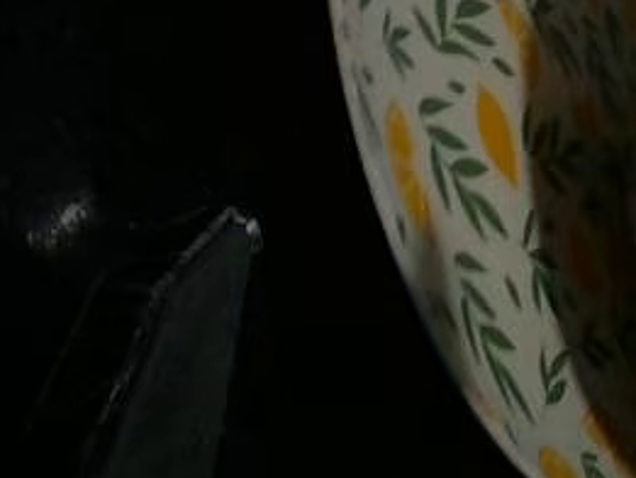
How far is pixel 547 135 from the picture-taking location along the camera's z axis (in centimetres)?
22.3

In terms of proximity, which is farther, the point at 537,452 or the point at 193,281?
the point at 537,452

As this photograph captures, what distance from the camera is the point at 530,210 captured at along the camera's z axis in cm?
20.6

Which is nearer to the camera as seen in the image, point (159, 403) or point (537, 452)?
point (159, 403)

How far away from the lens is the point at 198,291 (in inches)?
3.79

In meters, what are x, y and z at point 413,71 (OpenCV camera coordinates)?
(0.018, -0.032, 0.187)

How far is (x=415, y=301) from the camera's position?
0.159m

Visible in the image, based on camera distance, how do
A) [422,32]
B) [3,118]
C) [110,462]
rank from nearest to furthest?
[110,462] < [3,118] < [422,32]

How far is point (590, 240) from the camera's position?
222mm

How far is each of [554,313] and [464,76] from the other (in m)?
0.052

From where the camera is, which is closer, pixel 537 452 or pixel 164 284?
pixel 164 284

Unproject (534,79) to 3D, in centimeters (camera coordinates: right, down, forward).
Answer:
(5.1, -3.8, 22.8)

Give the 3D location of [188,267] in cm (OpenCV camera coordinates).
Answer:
(-1.2, 0.2, 9.5)

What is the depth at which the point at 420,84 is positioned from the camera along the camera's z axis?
0.188 metres

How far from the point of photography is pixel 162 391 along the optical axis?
0.087 m

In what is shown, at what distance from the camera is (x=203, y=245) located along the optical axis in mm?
101

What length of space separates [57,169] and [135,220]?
0.014 meters

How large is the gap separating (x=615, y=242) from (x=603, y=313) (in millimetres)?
24

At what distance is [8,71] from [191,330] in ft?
0.238

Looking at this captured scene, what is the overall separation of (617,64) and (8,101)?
0.574ft

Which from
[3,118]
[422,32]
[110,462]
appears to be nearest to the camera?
[110,462]

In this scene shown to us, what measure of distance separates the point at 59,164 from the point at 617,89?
0.163 m

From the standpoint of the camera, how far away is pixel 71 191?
15.2 centimetres
